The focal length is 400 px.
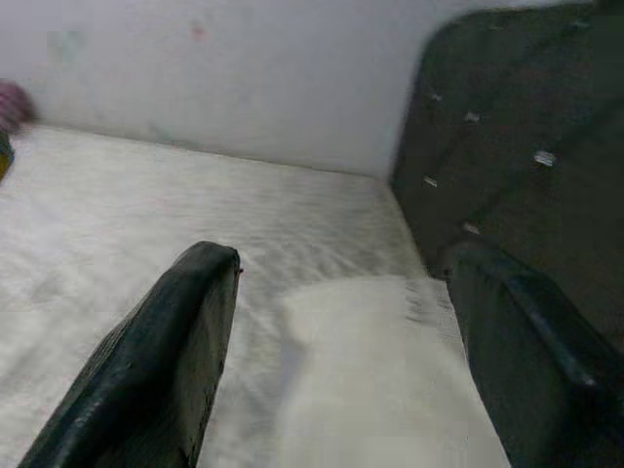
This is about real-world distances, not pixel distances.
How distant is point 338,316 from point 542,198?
0.320 metres

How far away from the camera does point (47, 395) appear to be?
1.668 ft

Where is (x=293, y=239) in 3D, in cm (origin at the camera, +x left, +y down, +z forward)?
(4.6, 2.0, 94.6)

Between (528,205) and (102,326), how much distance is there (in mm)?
667

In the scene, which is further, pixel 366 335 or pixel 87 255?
pixel 87 255

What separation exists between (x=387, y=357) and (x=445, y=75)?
2.571 ft

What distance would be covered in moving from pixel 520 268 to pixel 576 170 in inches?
19.78

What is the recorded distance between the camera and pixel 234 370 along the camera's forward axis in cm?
59.2

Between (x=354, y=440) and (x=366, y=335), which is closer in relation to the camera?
(x=354, y=440)

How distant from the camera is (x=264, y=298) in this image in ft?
2.436

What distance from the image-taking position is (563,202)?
50.0 cm

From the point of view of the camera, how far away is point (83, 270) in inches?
28.82

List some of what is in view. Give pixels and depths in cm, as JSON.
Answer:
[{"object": "pillow", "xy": [370, 380], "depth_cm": 41.9}]

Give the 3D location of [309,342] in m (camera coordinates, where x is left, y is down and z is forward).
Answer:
(0.005, 0.145, 0.517)

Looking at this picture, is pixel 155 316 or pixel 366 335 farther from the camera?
pixel 366 335

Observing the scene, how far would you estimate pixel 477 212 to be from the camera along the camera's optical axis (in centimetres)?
71.4

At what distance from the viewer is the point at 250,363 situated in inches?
23.98

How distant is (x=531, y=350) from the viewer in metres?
0.067
